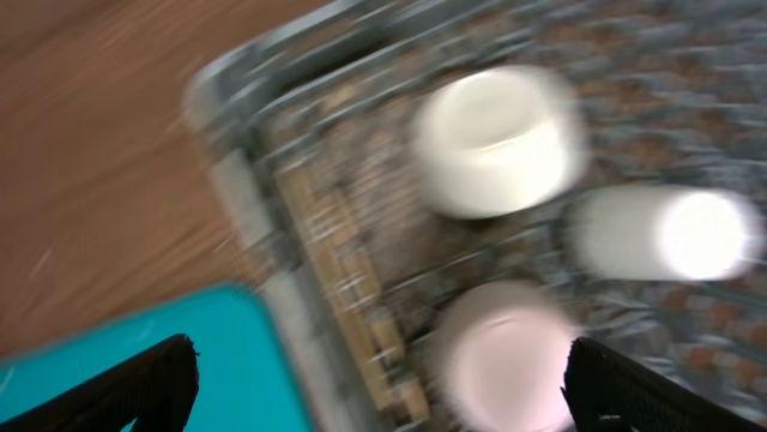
How do I reposition the tool tip sideways and up or down so it's aimed at the white cup near (501, 155)? Use a full sentence.

In the wrist camera view, aligning the jaws with the white cup near (501, 155) takes a move of 8 cm right and 0 cm up.

What is the Euclidean distance from the gripper fingertips to the grey dish rack near (305, 100)? Use a full sentence.

The grey dish rack near (305, 100) lies roughly 32 cm from the fingertips.

Looking down the gripper's axis, how far ahead of the tips is the white cup near (501, 155)? Use a full sentence.

Moving straight along its axis, the tool tip reaches the level of the white cup near (501, 155) after 17 cm.

